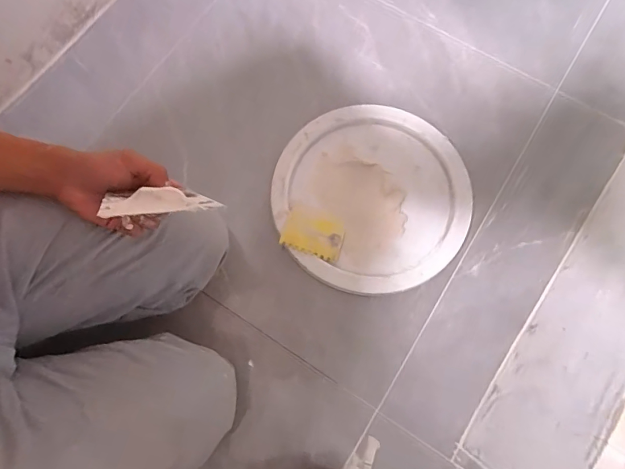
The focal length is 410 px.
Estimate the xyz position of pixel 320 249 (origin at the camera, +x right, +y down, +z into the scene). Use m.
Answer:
(0.012, 0.022, 0.604)

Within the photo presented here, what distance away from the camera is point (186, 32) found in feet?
2.504

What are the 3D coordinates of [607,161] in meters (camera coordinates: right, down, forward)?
(0.472, -0.117, 0.649)

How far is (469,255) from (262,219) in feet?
1.047

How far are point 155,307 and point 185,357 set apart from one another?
0.091 metres

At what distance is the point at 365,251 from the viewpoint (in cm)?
60.7

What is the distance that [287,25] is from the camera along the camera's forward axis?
74.6 cm

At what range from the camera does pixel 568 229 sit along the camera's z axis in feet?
2.037

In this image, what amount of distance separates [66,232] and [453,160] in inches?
21.12

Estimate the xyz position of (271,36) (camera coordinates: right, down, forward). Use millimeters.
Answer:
(-76, -366, 752)

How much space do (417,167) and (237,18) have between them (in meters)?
0.454

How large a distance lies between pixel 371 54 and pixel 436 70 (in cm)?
11.6

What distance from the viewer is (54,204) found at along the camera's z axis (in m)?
0.445

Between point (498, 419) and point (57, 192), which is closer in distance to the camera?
point (57, 192)

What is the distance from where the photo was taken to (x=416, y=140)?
65.0cm

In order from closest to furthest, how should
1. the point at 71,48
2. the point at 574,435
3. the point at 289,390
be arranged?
1. the point at 574,435
2. the point at 289,390
3. the point at 71,48

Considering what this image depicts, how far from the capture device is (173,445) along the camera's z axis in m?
0.424

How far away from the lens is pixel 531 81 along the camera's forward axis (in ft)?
2.224

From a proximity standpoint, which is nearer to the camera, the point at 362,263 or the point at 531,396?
the point at 531,396

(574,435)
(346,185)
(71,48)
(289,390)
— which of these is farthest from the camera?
(71,48)

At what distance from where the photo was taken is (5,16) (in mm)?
618

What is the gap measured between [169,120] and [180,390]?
0.454 m
